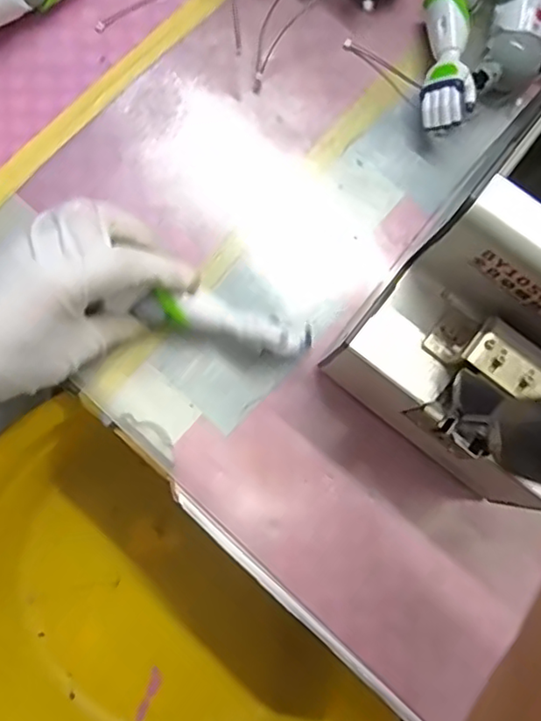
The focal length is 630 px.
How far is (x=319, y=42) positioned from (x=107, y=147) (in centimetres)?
16.1

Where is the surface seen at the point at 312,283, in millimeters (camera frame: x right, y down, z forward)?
(26, -48, 390)

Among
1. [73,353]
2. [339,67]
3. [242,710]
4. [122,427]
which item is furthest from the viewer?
[242,710]

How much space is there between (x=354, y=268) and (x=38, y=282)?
7.52 inches

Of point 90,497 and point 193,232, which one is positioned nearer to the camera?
point 193,232

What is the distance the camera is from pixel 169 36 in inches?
15.90

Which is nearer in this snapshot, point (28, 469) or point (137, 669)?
point (28, 469)

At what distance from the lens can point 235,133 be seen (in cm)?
39.7

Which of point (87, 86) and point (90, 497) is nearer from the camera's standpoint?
point (87, 86)

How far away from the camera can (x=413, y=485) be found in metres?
0.375

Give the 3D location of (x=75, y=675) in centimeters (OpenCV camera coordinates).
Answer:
(-14.8, 23.7, 48.1)

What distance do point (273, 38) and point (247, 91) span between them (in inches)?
1.49

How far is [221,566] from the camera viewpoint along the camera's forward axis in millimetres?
494

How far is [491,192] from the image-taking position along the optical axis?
10.02 inches

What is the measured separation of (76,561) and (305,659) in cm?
18.4

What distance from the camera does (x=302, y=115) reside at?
406 millimetres

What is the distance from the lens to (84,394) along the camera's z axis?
0.374 meters

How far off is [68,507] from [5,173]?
0.816ft

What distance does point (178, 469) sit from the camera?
1.200 ft

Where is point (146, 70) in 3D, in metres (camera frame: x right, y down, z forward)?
(-0.082, -0.192, 0.399)

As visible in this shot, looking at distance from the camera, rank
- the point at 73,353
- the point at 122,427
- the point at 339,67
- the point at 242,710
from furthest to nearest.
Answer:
the point at 242,710 → the point at 339,67 → the point at 122,427 → the point at 73,353

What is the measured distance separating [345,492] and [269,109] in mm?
246

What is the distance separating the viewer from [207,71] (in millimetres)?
400
